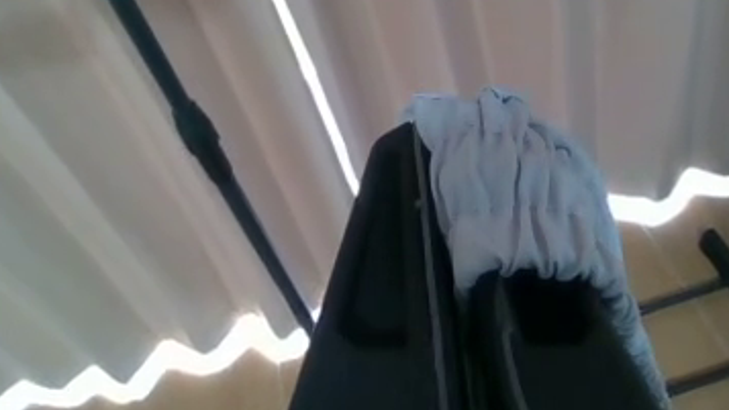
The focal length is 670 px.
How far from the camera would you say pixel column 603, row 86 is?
Approximately 114.0 centimeters
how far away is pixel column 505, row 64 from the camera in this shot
Approximately 108.1 centimeters
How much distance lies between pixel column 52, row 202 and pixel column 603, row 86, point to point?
Approximately 96.6 centimeters
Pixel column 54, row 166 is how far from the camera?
Approximately 108.8 centimeters
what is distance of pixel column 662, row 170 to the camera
Approximately 131.3 centimeters
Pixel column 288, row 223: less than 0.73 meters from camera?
No
